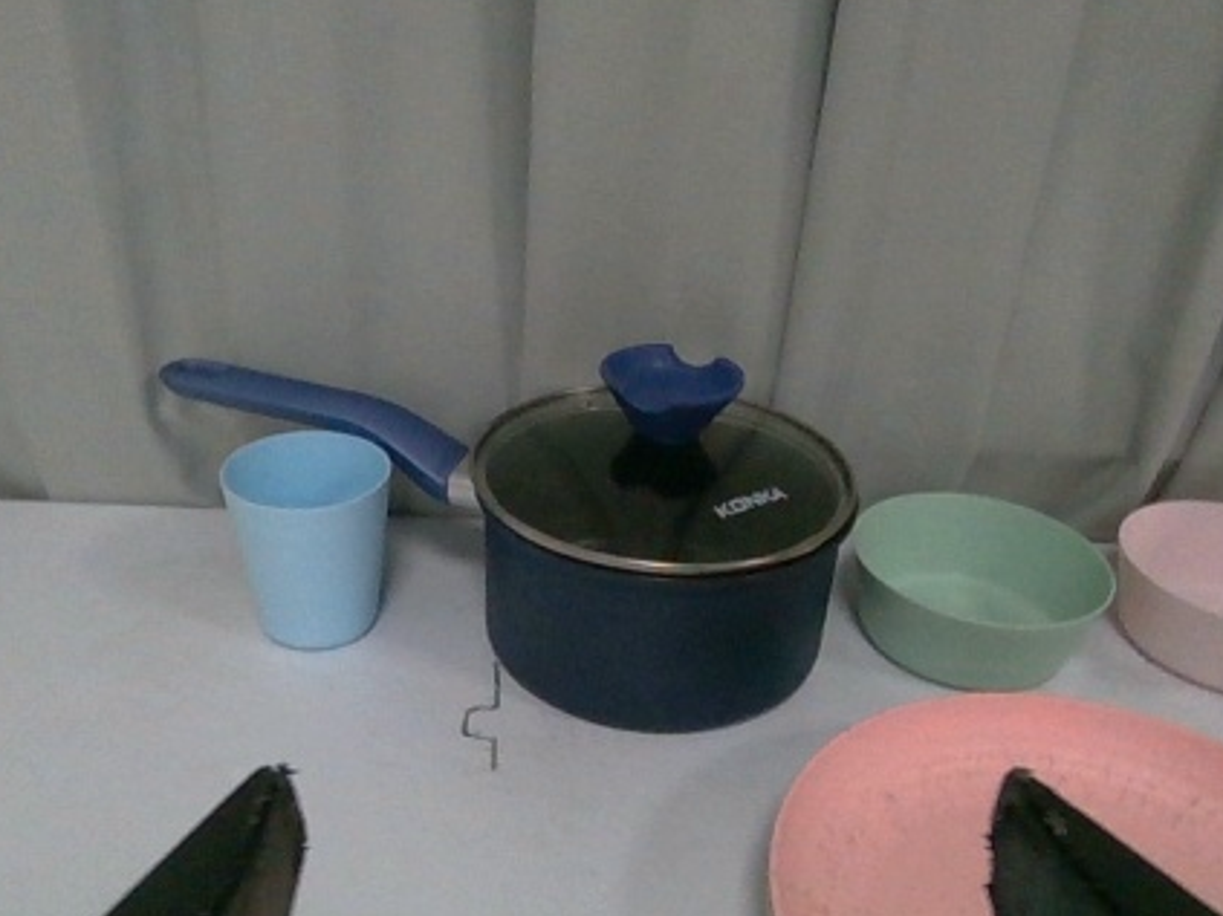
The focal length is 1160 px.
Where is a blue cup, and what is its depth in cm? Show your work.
Position in the image: (305, 611)
Opposite edges: (305, 431), (305, 648)
Span in pixels = 648 - 431 = 217 px
True span ≈ 10.3 cm
Depth = focal length * true span / span in pixels = 1160 * 10.3 / 217 = 55.1 cm
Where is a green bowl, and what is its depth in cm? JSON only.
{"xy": [981, 590], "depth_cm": 59.0}
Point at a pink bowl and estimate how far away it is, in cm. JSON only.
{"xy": [1204, 611], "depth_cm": 51.3}
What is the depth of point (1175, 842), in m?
0.432
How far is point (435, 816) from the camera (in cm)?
45.6
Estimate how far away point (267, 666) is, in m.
0.536
